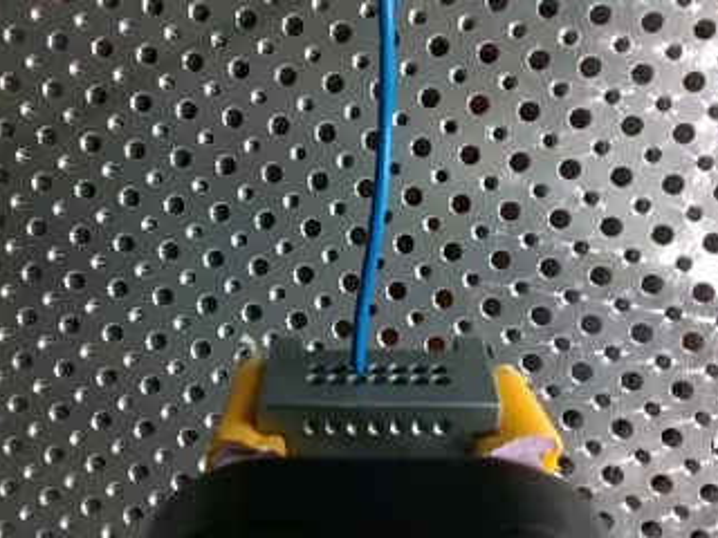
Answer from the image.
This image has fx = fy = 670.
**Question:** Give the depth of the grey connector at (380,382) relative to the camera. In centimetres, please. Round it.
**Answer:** About 13cm

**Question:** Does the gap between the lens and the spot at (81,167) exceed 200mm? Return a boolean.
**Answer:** True

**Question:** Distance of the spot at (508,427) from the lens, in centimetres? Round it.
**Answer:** About 12cm

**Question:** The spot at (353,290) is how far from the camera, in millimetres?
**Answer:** About 291mm

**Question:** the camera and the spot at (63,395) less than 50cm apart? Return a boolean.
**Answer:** True

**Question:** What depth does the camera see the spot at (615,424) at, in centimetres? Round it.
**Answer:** About 28cm

